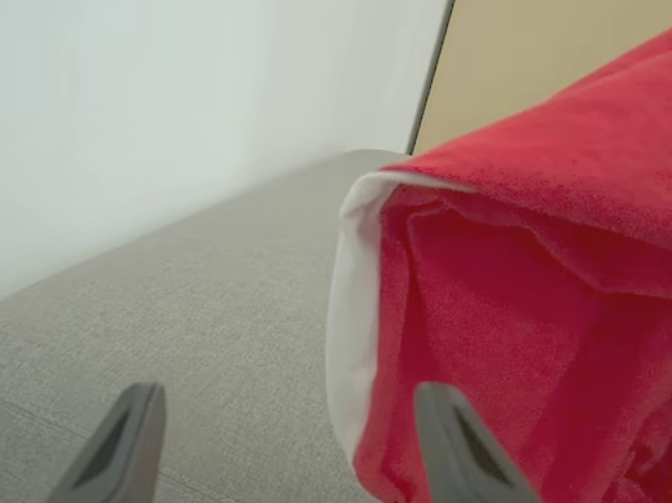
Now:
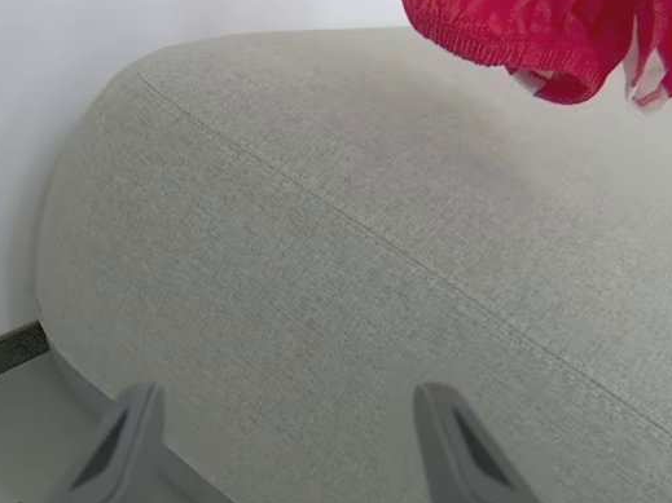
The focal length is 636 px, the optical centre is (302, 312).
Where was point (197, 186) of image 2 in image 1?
[1, 455]
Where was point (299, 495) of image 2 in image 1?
out of view
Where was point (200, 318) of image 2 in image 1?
out of view
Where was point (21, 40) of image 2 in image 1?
out of view
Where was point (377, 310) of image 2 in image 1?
out of view
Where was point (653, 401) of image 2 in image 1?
out of view
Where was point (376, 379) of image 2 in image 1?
out of view
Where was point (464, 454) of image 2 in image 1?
on the gripper
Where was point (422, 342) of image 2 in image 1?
out of view
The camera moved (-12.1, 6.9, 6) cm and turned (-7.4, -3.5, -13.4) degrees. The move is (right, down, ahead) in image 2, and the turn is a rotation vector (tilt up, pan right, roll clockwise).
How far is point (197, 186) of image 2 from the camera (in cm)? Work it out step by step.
In image 1: (1, 455)
Lens distortion: small
Without the rotation = (1, 455) rotated by (7.4, 3.5, 13.4) degrees = (36, 303)
Shift in x = 36 − 197 = -161 px
Pixels from centre = 36 − 302 = -266 px
Depth = (focal length × move right − pixels from centre × move ahead) / shift = (636 × (-12.1) − (-266) × 6) / (-161) = (-7695.6 − (-1596)) / (-161) = -6099.6 / (-161) = 37.9 cm
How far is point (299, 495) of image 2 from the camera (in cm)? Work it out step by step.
In image 1: out of view, so can't triangulate
Estimated depth ≈ 39.9 cm
